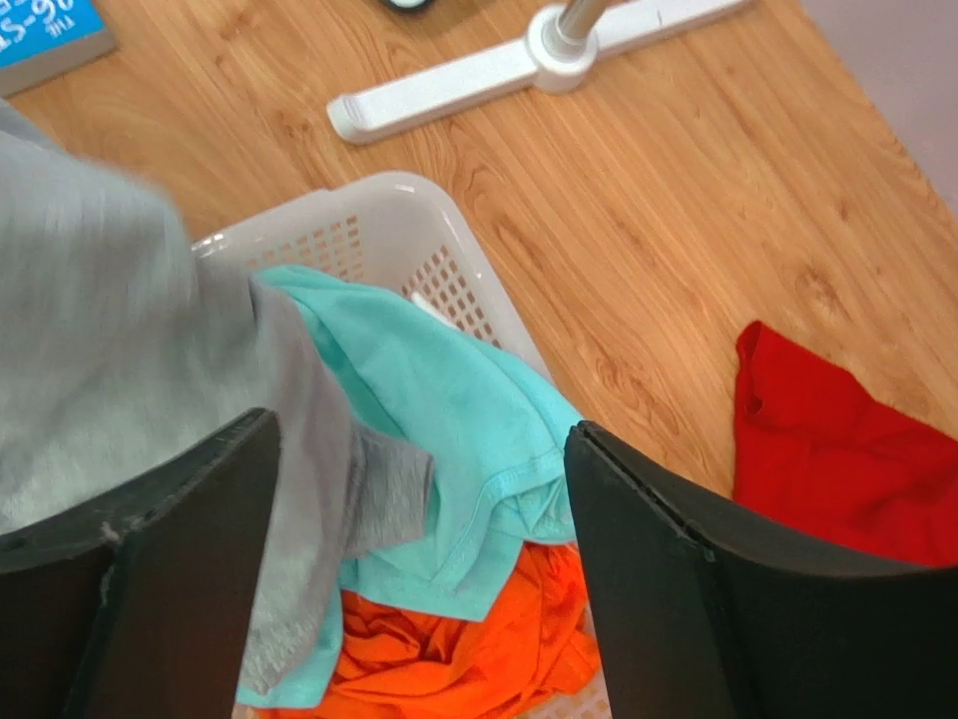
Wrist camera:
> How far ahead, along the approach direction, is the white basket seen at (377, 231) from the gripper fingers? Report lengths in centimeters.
Estimated 22.1 cm.
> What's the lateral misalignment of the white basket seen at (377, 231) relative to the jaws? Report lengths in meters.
Maybe 0.028 m left.
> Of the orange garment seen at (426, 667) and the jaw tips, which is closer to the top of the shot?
The jaw tips are closer to the top edge than the orange garment seen at (426, 667).
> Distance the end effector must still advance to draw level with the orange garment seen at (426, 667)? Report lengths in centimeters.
Approx. 1.2 cm.
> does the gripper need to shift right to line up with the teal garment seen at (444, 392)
Yes
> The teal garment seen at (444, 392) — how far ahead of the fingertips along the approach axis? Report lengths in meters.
Approximately 0.126 m.
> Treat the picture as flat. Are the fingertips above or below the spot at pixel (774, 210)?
In the picture, the fingertips are below the spot at pixel (774, 210).
